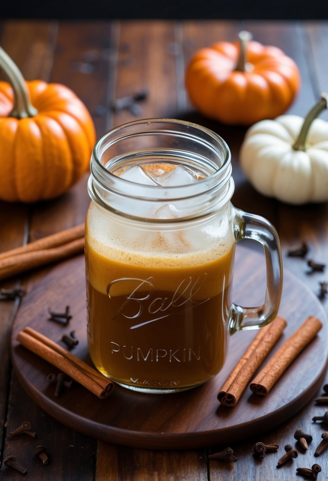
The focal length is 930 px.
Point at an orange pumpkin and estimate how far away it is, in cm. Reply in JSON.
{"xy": [241, 81], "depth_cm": 74.2}
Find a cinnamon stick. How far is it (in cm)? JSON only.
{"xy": [63, 364], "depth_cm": 49.2}
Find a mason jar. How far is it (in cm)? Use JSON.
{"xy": [167, 255], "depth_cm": 43.5}
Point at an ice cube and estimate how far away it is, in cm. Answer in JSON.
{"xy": [178, 177], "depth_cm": 46.3}
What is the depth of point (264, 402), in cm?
47.8
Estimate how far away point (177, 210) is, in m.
0.430
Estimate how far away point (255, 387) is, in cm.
48.2
